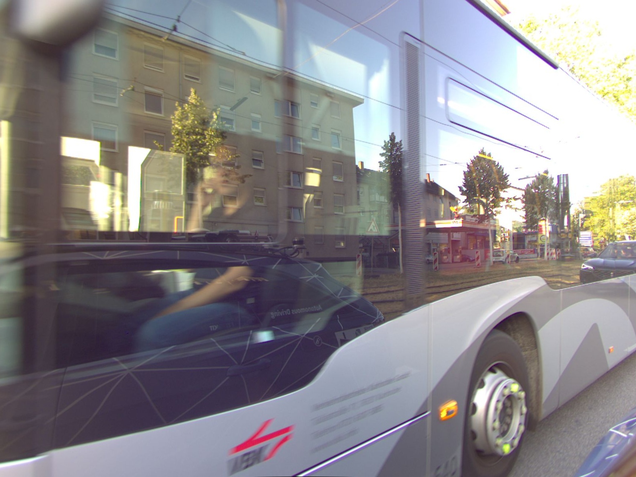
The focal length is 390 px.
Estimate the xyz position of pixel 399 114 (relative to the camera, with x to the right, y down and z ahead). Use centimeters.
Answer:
(34, -51, 167)

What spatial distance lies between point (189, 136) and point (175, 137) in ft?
0.28

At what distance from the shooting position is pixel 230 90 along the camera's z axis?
4.11 feet

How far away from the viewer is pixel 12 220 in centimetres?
277

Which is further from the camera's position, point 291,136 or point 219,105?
point 291,136

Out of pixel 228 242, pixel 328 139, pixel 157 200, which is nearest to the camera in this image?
pixel 157 200

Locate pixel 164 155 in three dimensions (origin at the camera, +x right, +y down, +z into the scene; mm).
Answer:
(-402, -209, 1019)

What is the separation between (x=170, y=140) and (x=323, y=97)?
706 millimetres

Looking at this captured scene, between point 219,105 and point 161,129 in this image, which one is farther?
point 219,105

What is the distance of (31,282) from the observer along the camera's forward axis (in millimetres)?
2790

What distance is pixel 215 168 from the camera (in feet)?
3.51

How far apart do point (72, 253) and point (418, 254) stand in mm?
2081

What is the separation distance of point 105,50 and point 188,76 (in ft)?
0.82

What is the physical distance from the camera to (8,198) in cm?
269

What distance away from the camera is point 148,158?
1.07 metres

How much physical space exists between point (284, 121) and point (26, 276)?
2.52 meters

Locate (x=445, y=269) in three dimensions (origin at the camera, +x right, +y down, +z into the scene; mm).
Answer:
(1569, 370, 4931)

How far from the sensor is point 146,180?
1.03 m

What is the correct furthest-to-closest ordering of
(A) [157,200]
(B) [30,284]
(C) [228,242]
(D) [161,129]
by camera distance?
(B) [30,284] → (C) [228,242] → (A) [157,200] → (D) [161,129]

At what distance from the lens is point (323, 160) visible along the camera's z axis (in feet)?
5.27

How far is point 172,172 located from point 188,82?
0.31 metres

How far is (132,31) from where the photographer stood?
1.04 m

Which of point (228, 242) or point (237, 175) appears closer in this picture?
point (237, 175)
